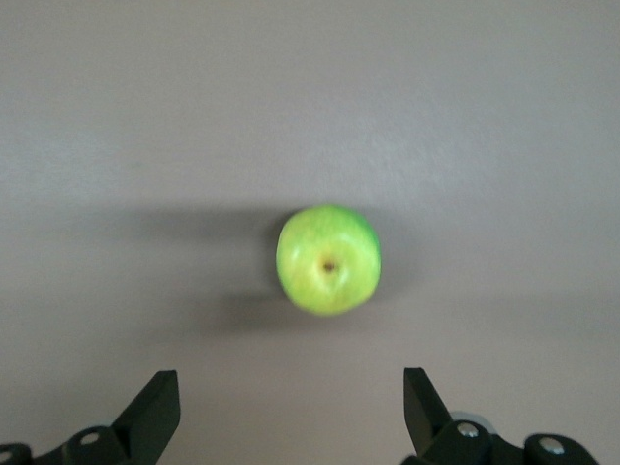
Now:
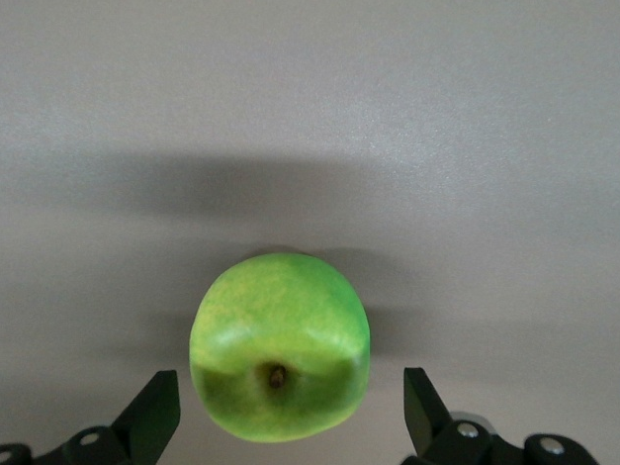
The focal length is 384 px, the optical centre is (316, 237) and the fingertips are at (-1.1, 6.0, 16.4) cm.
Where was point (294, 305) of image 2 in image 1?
[337, 223]
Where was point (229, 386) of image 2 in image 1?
[303, 271]
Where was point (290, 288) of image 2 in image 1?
[334, 215]
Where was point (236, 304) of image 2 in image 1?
[305, 226]
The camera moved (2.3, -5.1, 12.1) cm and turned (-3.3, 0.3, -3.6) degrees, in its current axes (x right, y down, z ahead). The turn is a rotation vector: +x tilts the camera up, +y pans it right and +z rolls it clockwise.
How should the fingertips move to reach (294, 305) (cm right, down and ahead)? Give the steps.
In image 1: (337, 223)
Lens distortion: small
Without the rotation = (337, 223) rotated by (3.3, -0.3, 3.6) degrees = (337, 202)
Disparity in y = 202 - 305 = -103 px
Pixels from centre = 202 - 237 = -35 px
Depth = (focal length * move down - pixels from centre * move ahead) / disparity = (384 * (-5.1) - (-35) * 12.1) / (-103) = (-1958.4 - (-423.5)) / (-103) = -1534.9 / (-103) = 14.9 cm
Right of the camera = (x - centre x) * depth / focal length = (294 - 316) * 14.9 / 384 = -0.9 cm
Down from the camera = (y - centre y) * depth / focal length = (305 - 237) * 14.9 / 384 = 2.6 cm
Offset = (right, down, depth) - fingertips = (-0.9, 2.6, 14.9) - (-1.1, 6.0, 16.4) = (0.2, -3.4, -1.5) cm
Between the fingers? no
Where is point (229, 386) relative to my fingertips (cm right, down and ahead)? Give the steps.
In image 1: (303, 271)
Lens distortion: small
Without the rotation = (303, 271) rotated by (3.3, -0.3, 3.6) degrees = (300, 248)
Disparity in y = 248 - 386 = -138 px
Pixels from centre = 248 - 237 = 11 px
Depth = (focal length * move down - pixels from centre * move ahead) / disparity = (384 * (-5.1) - 11 * 12.1) / (-138) = (-1958.4 - 133.1) / (-138) = -2091.5 / (-138) = 15.2 cm
Right of the camera = (x - centre x) * depth / focal length = (229 - 316) * 15.2 / 384 = -3.4 cm
Down from the camera = (y - centre y) * depth / focal length = (386 - 237) * 15.2 / 384 = 5.9 cm
Offset = (right, down, depth) - fingertips = (-3.4, 5.9, 15.2) - (-1.1, 6.0, 16.4) = (-2.3, -0.1, -1.2) cm
Between the fingers? maybe
